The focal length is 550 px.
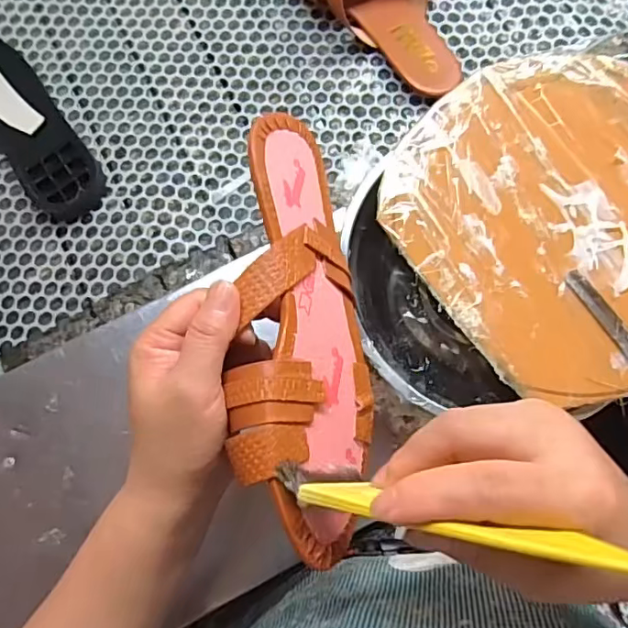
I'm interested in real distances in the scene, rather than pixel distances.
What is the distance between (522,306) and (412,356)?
8.4cm

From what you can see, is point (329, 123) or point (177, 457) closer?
point (177, 457)

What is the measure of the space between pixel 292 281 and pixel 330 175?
146 mm

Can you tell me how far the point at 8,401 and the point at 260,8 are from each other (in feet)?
1.42

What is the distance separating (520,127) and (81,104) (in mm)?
408

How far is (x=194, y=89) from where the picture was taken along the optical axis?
0.53 m

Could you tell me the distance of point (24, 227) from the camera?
20.04 inches

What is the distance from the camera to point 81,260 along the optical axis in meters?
0.49

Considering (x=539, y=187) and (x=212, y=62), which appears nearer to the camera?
(x=539, y=187)

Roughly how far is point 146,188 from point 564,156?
35.1 centimetres

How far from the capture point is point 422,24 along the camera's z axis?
51.2 cm

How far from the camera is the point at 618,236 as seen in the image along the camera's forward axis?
14.58 inches

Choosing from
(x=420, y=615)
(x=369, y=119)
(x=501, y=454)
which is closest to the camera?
(x=501, y=454)

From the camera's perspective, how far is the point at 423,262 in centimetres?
37.6

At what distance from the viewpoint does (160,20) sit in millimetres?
546

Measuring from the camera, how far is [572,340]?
14.07 inches

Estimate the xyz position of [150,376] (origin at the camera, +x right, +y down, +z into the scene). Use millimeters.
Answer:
(-82, 31, 277)

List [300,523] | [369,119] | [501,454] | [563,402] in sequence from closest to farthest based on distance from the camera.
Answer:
1. [501,454]
2. [300,523]
3. [563,402]
4. [369,119]

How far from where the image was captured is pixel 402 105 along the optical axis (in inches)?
19.85

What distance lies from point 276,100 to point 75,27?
225mm

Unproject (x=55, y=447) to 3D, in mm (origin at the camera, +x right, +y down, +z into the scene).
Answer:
(-205, 106, 442)

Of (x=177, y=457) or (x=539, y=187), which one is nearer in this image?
(x=177, y=457)

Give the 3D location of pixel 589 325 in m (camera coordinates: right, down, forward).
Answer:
(0.184, 0.008, 0.358)
